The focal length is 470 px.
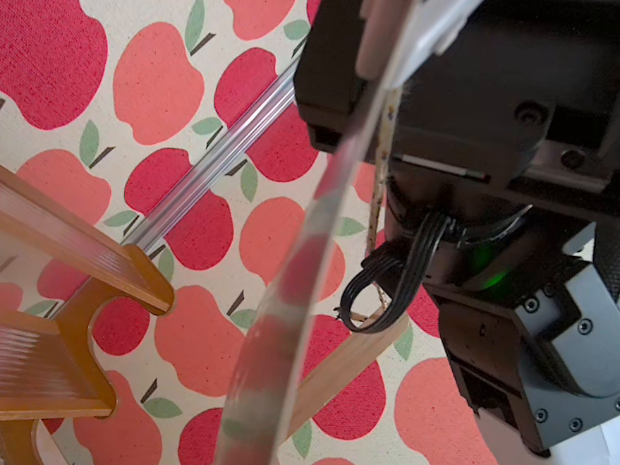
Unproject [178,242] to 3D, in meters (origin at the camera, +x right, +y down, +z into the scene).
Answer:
(-0.235, 0.017, 0.807)

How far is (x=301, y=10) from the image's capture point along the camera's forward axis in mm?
796

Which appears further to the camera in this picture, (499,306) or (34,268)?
(34,268)

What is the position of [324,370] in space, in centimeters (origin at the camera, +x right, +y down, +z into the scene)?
(1.0, 11.3, 41.4)

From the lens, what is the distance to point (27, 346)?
1.542 feet

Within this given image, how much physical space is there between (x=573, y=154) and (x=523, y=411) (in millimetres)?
129

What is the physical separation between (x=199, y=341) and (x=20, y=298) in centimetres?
29.4

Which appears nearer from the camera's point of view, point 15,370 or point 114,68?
point 15,370

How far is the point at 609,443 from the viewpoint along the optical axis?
226 mm

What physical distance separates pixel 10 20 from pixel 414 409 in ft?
2.213

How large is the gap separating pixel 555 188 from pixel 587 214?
0.011 meters

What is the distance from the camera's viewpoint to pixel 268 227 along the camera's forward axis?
80.3 cm

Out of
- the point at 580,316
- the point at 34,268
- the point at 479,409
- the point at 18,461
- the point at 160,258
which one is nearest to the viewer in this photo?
the point at 580,316

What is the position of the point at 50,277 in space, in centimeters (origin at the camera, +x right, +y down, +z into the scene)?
(-41.8, 6.7, 69.0)

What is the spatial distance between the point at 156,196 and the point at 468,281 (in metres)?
0.645

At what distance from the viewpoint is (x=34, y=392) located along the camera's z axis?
417 mm

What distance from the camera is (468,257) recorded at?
8.96 inches

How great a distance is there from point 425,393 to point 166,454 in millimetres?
405

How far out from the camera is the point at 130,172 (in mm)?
691

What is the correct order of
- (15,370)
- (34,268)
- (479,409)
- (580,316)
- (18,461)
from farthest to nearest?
(34,268) → (18,461) → (15,370) → (479,409) → (580,316)

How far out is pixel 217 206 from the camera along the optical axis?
0.822 meters

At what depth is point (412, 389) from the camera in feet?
2.362

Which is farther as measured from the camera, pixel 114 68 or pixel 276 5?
pixel 276 5
